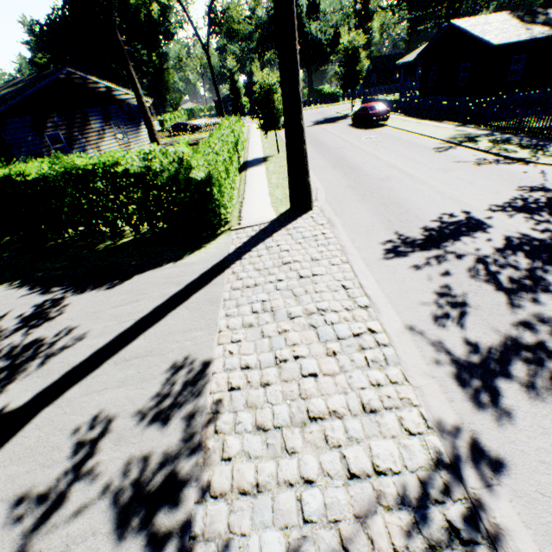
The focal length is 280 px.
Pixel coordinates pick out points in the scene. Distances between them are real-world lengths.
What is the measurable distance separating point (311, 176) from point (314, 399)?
40.7 ft

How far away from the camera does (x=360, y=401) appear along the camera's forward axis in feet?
13.3

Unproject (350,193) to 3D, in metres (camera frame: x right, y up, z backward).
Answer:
(3.07, 3.39, -11.36)

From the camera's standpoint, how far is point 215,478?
3.53m

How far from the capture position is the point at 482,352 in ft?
14.8

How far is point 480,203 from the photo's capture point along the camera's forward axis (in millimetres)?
9047

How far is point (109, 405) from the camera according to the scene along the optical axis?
4.62 m

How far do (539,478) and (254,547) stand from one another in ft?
10.7

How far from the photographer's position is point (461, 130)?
59.2ft

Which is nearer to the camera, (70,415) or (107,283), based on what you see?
(70,415)

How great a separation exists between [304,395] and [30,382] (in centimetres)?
523

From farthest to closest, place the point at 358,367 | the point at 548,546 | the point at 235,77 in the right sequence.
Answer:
the point at 235,77
the point at 358,367
the point at 548,546

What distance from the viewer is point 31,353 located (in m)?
5.95

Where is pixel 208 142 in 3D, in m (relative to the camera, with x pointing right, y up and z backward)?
(-3.23, 6.36, -13.17)

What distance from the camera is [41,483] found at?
376 cm

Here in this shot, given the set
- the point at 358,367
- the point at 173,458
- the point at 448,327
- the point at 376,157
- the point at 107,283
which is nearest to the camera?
the point at 173,458

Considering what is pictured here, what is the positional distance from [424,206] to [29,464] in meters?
11.4

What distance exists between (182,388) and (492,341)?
209 inches

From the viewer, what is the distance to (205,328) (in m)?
5.88

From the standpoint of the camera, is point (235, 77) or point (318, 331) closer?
point (318, 331)

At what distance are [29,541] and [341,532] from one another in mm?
3642

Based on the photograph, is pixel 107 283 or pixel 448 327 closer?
pixel 448 327

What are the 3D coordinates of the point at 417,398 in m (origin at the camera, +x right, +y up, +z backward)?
(2.05, -1.78, -4.00)
